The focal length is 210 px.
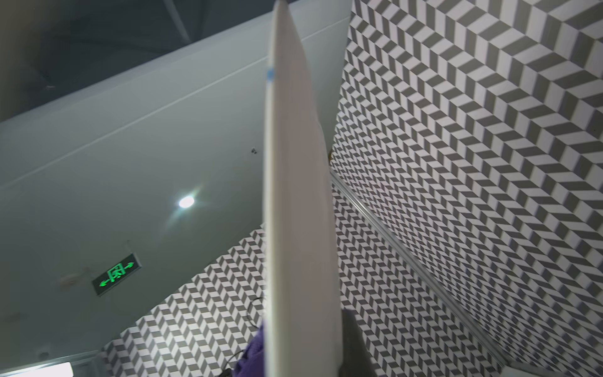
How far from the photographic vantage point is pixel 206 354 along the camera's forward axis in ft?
0.240

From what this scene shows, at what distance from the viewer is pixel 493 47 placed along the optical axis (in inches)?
12.17

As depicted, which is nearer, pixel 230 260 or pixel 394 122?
pixel 394 122

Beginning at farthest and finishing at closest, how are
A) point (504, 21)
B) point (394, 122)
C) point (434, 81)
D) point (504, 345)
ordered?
point (504, 345) → point (394, 122) → point (434, 81) → point (504, 21)

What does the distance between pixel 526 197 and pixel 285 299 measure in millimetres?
513

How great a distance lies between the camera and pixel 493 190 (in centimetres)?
42.6

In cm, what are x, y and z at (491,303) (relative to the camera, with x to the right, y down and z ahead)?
(50.5, 28.4, 59.2)

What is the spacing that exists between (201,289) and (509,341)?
3.252 feet

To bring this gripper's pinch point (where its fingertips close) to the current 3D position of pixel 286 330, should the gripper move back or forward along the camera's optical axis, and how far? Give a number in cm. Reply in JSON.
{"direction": "back", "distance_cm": 3.9}

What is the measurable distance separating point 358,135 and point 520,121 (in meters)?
0.382

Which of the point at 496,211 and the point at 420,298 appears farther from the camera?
the point at 420,298

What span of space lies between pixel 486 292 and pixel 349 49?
71.3 cm

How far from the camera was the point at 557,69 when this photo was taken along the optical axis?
0.270m

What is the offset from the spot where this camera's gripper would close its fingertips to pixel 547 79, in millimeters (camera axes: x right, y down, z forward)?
(314, -197, 187)

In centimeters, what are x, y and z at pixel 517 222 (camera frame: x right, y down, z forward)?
(40.9, 5.1, 42.1)

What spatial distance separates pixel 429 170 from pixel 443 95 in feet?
0.586

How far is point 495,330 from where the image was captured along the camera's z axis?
64.7 cm

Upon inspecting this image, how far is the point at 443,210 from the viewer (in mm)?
558

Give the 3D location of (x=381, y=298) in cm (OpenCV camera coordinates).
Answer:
(25.2, 35.0, 76.8)

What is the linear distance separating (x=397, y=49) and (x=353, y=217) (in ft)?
1.926

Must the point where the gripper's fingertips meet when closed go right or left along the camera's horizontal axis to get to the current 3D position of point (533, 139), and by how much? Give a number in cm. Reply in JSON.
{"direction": "right", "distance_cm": 34.4}

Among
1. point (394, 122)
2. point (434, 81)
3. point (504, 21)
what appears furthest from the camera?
point (394, 122)

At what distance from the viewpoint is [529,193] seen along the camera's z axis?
37.5 cm

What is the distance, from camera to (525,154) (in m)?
0.348

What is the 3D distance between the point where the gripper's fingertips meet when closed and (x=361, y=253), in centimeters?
77.7

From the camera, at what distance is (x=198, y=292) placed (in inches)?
29.44
